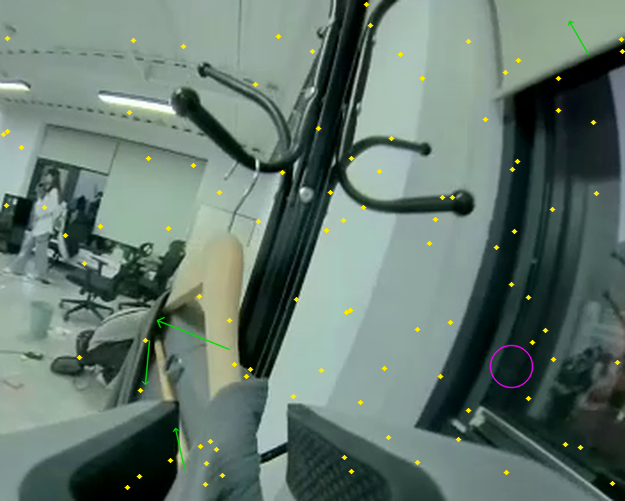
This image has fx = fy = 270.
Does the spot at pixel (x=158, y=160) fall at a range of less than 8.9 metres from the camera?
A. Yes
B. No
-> A
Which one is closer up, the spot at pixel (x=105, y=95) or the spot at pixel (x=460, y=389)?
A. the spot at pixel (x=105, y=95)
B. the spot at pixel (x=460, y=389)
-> B
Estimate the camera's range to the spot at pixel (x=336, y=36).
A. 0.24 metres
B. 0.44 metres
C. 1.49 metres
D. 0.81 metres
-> A
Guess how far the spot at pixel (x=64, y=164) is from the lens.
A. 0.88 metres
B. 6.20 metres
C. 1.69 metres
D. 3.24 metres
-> D
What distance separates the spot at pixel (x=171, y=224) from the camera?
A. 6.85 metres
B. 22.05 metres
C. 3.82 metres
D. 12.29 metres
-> C
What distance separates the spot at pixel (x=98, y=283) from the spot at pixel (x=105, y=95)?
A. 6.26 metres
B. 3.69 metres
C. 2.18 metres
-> C
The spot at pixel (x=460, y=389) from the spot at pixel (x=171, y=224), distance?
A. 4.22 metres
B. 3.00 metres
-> A
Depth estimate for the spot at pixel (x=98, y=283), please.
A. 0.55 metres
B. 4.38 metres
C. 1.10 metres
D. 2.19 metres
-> D
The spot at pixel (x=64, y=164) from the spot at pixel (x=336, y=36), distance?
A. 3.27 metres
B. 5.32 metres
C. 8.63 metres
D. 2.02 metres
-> B
